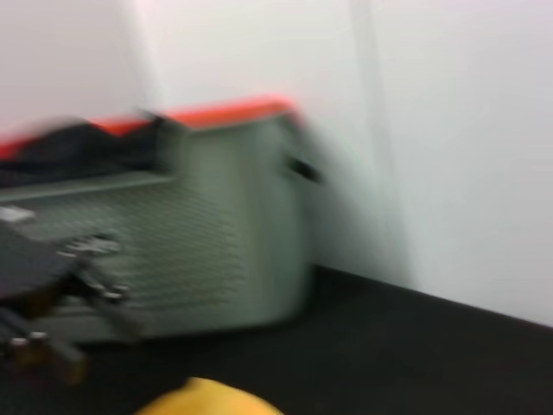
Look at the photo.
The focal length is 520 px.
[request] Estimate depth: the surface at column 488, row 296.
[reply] 50.3 centimetres
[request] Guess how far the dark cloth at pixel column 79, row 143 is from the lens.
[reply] 51.6 centimetres
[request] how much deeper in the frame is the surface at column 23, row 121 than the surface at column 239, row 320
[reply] 19.7 centimetres
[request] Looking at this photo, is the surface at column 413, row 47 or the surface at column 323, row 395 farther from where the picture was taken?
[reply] the surface at column 413, row 47
